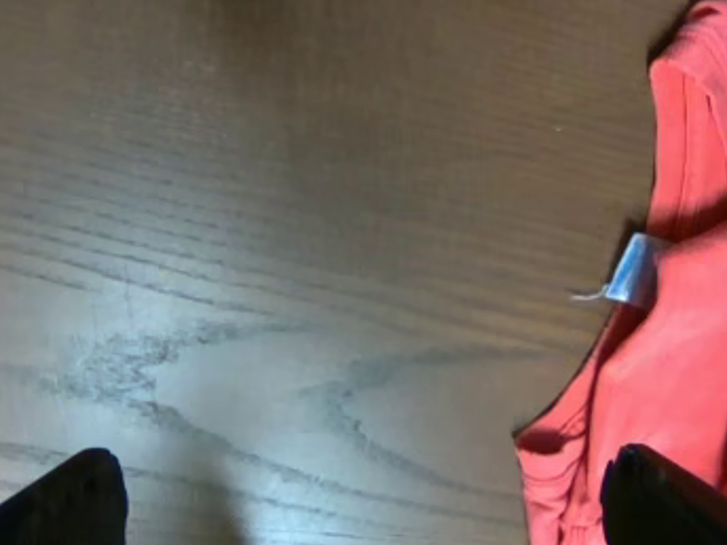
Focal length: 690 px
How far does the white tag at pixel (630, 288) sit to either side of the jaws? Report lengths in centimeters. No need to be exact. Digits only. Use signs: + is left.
-12
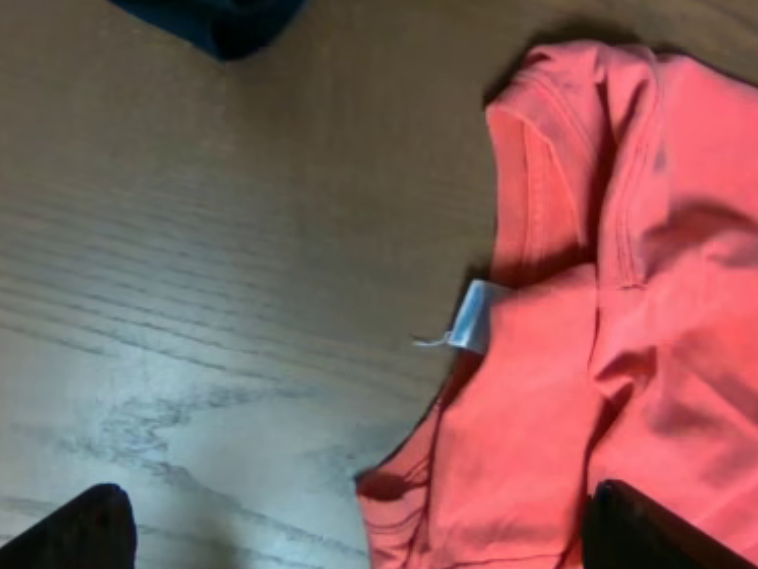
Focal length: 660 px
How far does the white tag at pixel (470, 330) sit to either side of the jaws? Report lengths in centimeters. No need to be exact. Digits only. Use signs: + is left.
-5
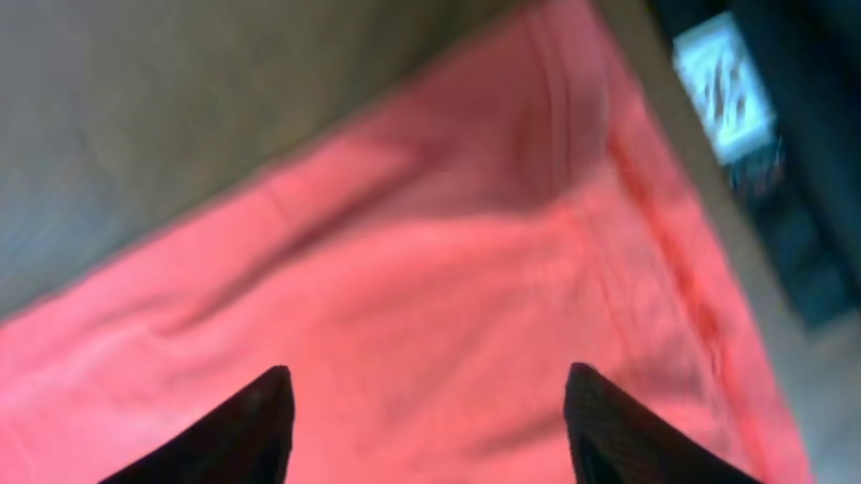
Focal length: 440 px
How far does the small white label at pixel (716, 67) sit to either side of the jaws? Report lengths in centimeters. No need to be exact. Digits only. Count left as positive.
-9
